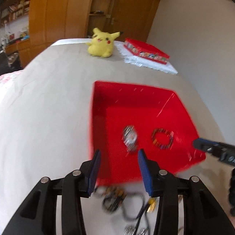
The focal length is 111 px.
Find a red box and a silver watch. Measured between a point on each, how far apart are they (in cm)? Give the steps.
Red box: pixel (146, 50), depth ~ 50.7 cm
Silver watch: pixel (130, 139), depth ~ 23.8 cm
Difference across the image ~ 45.3 cm
Depth difference = 50.7 - 23.8 = 26.9 cm
Distance = sqrt(difference across the image**2 + depth difference**2) = sqrt(45.3**2 + 26.9**2) = 52.7 cm
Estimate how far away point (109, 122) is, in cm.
27.5
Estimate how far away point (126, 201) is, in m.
0.175
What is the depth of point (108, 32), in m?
1.777
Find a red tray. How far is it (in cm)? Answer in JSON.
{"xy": [99, 108], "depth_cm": 29.4}
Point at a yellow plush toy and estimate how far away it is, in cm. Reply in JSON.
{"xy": [101, 43], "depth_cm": 41.2}
